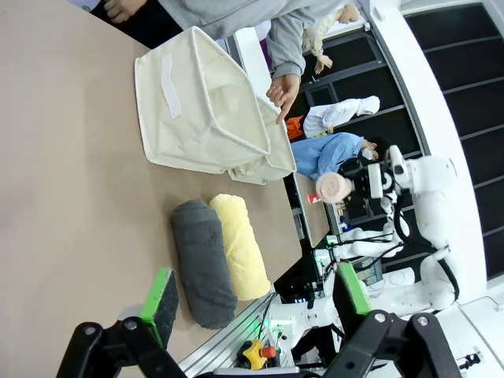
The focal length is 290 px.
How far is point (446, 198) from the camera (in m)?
0.60
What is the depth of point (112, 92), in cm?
40.2
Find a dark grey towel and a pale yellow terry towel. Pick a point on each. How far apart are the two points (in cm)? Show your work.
Dark grey towel: pixel (203, 269), depth ≈ 42.5 cm
Pale yellow terry towel: pixel (250, 283), depth ≈ 54.8 cm
Offset in the image plane ≈ 9.5 cm
Depth offset = 54.8 - 42.5 = 12.3 cm
Total distance = √(offset in the image plane² + depth offset²) = √(9.5² + 12.3²) = 15.5 cm
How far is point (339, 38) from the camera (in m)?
3.94
